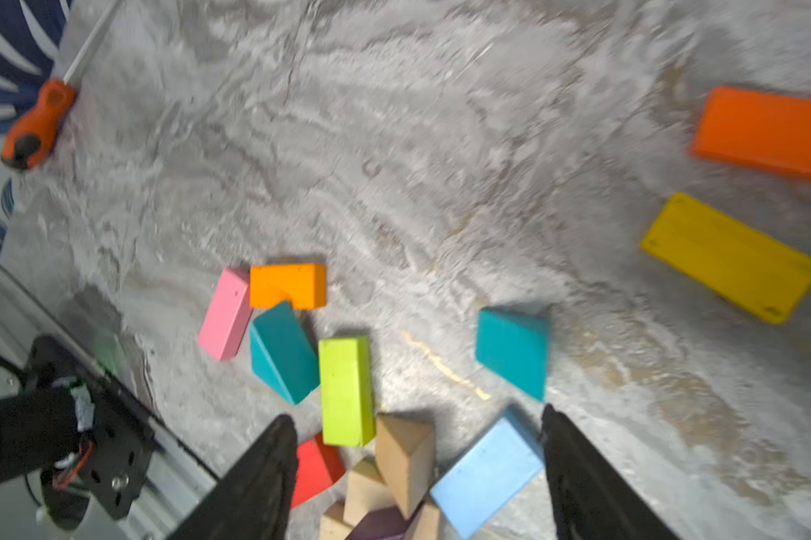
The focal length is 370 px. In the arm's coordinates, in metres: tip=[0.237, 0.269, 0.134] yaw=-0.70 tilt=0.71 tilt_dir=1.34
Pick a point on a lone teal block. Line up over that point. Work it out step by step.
Lone teal block: pixel (512, 351)
Spot straight below the gripper: (500, 361)
Error right in the image: about 0.008 m
Error up in the image: about 0.005 m
Image right, in the arm's axes = (cos(yaw), sin(yaw)) = (cos(-0.70), sin(-0.70)) = (0.765, -0.644)
Image up, in the arm's axes = (-sin(yaw), cos(yaw)) = (0.644, 0.765)
Move = error right * image right + error up * image up = 0.008 * (0.765, -0.644) + 0.005 * (0.644, 0.765) = (0.009, -0.001) m
Target = tip + move = (0.237, 0.269) + (0.009, -0.001) = (0.246, 0.268) m
Length of the move = sqrt(0.009^2 + (-0.001)^2) = 0.009 m
Lined up before the move (within 0.02 m)? 0.009 < 0.02, so yes
